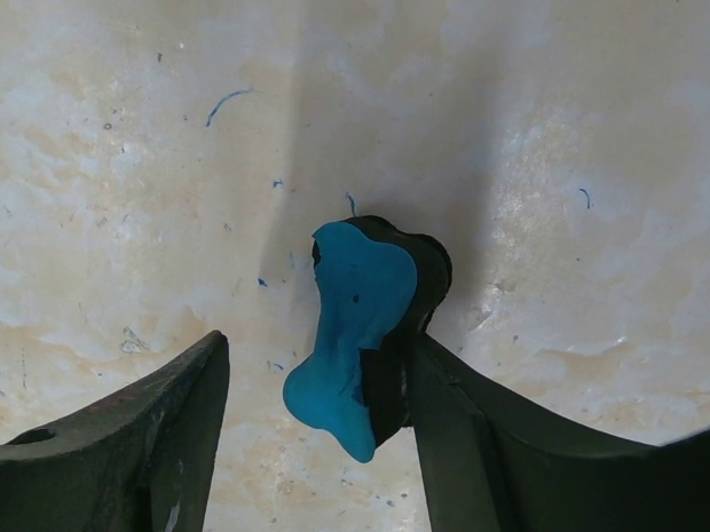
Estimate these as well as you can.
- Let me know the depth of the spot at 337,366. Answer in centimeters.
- 13.7 cm
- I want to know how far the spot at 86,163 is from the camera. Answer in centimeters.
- 15.8 cm
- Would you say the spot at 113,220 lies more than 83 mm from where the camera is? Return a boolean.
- true
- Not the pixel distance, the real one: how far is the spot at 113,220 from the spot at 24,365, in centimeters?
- 8.6 cm
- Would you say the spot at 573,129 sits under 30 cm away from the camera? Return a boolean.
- true
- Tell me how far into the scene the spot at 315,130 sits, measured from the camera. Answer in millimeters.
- 145 mm
